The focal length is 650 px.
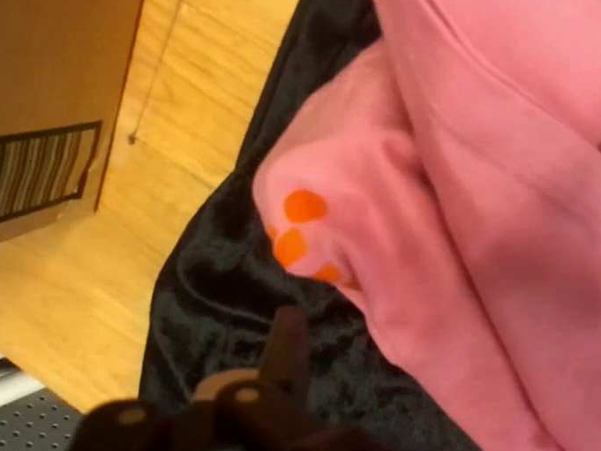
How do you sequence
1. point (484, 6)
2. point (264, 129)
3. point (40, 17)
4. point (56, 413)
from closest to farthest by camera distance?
point (484, 6) < point (40, 17) < point (264, 129) < point (56, 413)

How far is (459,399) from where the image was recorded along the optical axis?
7.32 inches

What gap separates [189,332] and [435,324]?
13.4 centimetres

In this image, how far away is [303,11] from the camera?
238 millimetres

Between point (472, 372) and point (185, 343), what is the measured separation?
14.3 cm

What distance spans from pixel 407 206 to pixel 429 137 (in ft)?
0.068

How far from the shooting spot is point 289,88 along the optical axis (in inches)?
9.71

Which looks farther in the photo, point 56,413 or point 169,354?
point 56,413

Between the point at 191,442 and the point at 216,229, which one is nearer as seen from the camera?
the point at 191,442

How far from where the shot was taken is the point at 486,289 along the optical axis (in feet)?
0.564

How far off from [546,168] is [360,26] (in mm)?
97

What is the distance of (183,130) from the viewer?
27.2cm

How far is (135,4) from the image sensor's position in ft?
0.857

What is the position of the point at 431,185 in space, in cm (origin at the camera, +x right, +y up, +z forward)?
(3.5, 1.1, 17.3)

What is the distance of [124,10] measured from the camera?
0.257 meters

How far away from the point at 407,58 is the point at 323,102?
0.042 meters

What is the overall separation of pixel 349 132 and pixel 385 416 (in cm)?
13.9

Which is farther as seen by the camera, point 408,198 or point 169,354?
point 169,354

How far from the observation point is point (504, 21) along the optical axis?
0.163 m

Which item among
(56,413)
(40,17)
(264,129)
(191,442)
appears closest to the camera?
(191,442)

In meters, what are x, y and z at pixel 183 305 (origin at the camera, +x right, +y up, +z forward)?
(-0.049, -0.034, 0.280)

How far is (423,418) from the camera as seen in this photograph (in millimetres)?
259

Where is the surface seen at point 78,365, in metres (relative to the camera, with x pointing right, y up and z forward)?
(-0.107, -0.069, 0.326)
